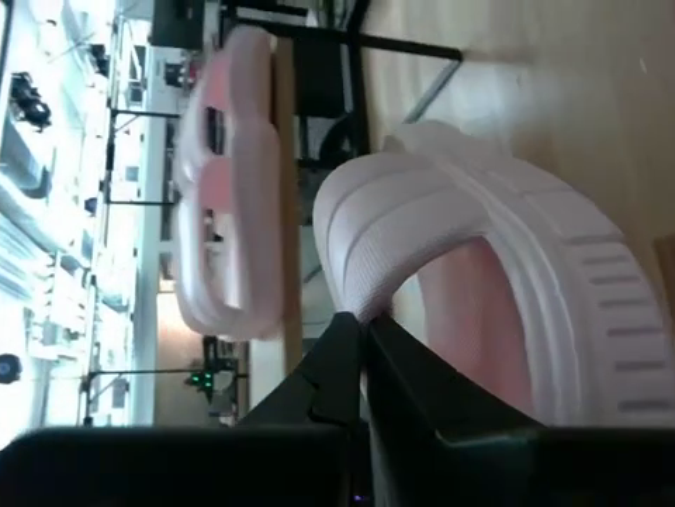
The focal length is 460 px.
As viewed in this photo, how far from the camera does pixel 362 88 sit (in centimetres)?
62.4

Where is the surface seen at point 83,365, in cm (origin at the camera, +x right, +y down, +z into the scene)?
(-198.8, 87.4, 349.2)

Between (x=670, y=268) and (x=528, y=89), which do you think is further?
(x=528, y=89)

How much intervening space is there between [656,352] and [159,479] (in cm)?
9.3

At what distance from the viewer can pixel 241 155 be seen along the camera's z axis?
24.2cm

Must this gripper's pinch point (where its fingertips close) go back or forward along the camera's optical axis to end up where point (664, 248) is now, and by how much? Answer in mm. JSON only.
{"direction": "forward", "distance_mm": 92}

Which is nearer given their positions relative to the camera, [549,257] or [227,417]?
[549,257]

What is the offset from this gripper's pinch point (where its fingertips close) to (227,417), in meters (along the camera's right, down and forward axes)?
(-0.781, 1.124, 3.039)

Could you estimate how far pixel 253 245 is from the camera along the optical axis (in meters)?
0.239

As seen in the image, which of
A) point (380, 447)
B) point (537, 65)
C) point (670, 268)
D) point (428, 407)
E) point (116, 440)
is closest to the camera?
point (116, 440)

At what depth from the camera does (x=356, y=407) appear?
6.5cm

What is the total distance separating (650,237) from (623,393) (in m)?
0.153

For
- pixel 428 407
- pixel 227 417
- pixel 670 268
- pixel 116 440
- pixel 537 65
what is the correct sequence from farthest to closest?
pixel 227 417, pixel 537 65, pixel 670 268, pixel 428 407, pixel 116 440

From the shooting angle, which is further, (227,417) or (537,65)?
(227,417)

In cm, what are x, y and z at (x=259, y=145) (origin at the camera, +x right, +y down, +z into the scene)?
(-4.2, -5.8, 24.5)

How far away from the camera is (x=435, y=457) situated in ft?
0.189

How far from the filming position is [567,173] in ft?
0.850

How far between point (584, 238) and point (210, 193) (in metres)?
0.204

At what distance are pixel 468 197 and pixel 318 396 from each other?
0.213 ft

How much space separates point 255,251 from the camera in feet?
0.785

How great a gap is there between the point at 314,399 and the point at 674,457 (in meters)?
0.042

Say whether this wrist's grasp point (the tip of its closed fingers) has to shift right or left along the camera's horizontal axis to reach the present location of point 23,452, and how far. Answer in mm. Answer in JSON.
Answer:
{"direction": "left", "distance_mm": 32}

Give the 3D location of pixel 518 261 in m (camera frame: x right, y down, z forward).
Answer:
(0.039, 0.002, 0.099)

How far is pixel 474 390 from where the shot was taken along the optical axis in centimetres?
6.9

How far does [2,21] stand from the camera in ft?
8.852

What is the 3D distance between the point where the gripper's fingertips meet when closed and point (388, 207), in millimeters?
32

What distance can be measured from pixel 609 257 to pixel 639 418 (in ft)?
0.106
